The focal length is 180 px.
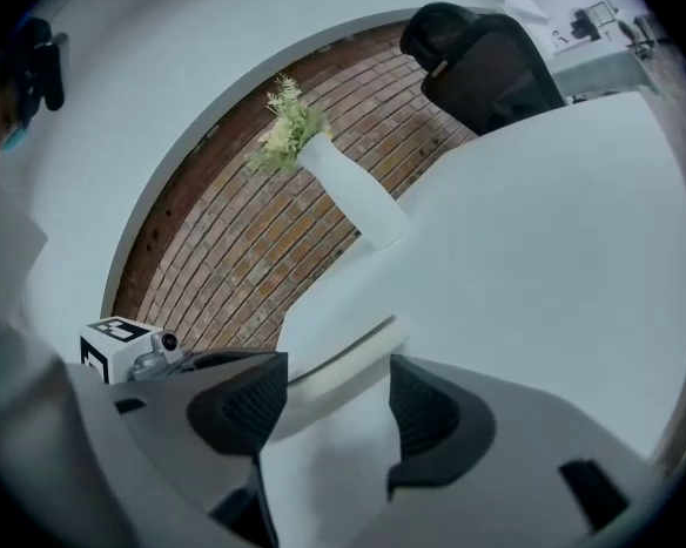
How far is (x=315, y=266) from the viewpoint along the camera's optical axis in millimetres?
697

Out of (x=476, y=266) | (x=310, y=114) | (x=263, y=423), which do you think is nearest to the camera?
(x=263, y=423)

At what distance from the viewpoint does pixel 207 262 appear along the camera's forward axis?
24.32 inches

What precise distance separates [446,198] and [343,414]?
0.357m

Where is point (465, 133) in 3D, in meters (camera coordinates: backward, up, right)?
(-0.653, 0.711, 0.632)

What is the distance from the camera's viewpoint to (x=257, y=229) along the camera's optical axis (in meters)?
0.625

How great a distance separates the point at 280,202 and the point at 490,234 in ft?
2.117

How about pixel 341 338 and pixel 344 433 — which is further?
pixel 341 338

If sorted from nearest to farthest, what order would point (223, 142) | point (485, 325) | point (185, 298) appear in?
1. point (485, 325)
2. point (223, 142)
3. point (185, 298)

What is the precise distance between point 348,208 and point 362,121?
1.853 feet

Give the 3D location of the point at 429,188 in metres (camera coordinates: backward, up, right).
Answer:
(-0.393, 0.213, 0.217)

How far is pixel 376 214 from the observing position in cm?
30.9

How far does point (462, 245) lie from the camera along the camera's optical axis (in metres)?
0.183

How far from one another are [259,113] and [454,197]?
761 mm

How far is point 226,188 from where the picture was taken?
0.564m

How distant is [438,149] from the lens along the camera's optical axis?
0.657 metres

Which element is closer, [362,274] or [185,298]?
[362,274]

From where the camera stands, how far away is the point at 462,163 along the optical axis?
342mm

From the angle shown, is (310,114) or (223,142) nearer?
(310,114)

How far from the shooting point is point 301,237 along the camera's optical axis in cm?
66.1

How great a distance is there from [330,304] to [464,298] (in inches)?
9.84

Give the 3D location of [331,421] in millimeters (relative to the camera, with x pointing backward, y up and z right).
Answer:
(-132, -132, -9)

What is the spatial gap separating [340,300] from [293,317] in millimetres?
213
